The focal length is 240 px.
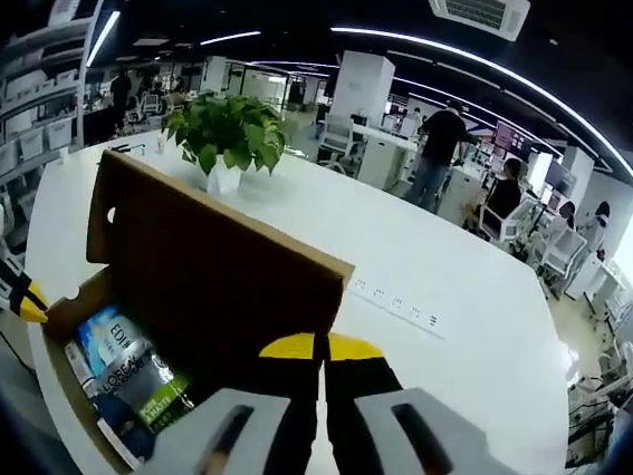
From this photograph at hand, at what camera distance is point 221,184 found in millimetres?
648

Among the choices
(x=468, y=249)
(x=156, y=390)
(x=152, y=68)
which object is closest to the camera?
(x=156, y=390)

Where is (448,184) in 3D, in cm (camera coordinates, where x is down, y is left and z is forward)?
(-64.7, -162.9, 253.6)

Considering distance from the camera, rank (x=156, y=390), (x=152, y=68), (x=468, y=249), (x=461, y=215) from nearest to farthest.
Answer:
(x=156, y=390) < (x=468, y=249) < (x=461, y=215) < (x=152, y=68)

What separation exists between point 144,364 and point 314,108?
20.406ft

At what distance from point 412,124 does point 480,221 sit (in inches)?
144.74

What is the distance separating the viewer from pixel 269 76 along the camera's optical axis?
16.901 ft

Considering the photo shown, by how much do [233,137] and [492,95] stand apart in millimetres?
6033

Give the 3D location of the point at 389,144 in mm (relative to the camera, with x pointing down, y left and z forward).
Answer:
(-1217, -950, 2809)

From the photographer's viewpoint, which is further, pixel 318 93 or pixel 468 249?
pixel 318 93

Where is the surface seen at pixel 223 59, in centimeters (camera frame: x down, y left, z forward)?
(-492.8, 260.8, 478.5)

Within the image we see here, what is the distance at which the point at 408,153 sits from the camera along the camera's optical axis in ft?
10.07

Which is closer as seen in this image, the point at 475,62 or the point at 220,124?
the point at 220,124

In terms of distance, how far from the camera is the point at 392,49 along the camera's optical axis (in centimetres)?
369.4

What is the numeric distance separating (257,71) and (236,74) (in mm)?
624

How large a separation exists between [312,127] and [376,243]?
4.64 m

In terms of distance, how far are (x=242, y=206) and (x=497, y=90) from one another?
574.2 cm

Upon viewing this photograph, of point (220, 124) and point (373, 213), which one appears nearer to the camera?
point (220, 124)

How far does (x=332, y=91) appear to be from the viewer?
5055 mm

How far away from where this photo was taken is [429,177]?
243.9 centimetres

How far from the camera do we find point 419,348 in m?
0.35

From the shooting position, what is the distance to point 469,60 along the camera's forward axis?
8.954 feet

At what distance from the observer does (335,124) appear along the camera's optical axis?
10.202 ft
